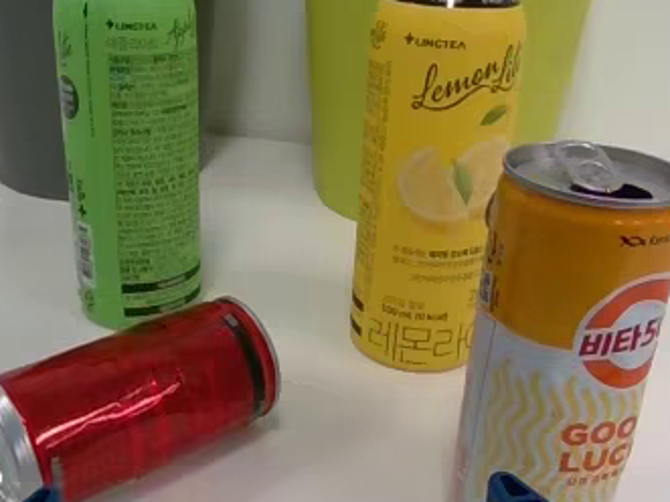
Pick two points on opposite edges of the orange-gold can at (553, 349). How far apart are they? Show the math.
True size ≈ 5.1 cm
Opposite edges: (475, 330), (648, 372)
Size in the image = √((648 − 475)² + (372 − 330)²) = 178 px
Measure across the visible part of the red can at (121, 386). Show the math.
True size ≈ 4.9 cm
Opposite edges: (105, 339), (151, 469)
Size in the image = √((151 − 105)² + (469 − 339)²) = 138 px
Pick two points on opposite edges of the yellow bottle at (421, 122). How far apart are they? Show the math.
True size ≈ 6.0 cm
Opposite edges: (366, 118), (513, 130)
Size in the image = √((513 − 366)² + (130 − 118)²) = 147 px
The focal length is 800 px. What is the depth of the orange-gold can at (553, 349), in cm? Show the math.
Distance = focal length × true size ÷ size in the image = 800 × 5.1 ÷ 178 = 22.9 cm
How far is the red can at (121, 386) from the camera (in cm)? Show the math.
Distance = focal length × true size ÷ size in the image = 800 × 4.9 ÷ 138 = 28.4 cm
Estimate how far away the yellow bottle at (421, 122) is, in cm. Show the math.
Distance = focal length × true size ÷ size in the image = 800 × 6.0 ÷ 147 = 32.7 cm
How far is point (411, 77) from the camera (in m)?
0.309
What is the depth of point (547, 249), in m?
0.214
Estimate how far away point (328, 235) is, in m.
0.508
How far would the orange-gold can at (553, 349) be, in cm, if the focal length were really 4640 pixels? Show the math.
Distance = focal length × true size ÷ size in the image = 4640 × 5.1 ÷ 178 = 132.9 cm
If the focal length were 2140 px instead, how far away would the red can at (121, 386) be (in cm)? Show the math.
Distance = focal length × true size ÷ size in the image = 2140 × 4.9 ÷ 138 = 76.0 cm
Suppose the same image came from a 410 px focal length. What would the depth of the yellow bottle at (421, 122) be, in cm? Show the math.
Distance = focal length × true size ÷ size in the image = 410 × 6.0 ÷ 147 = 16.7 cm
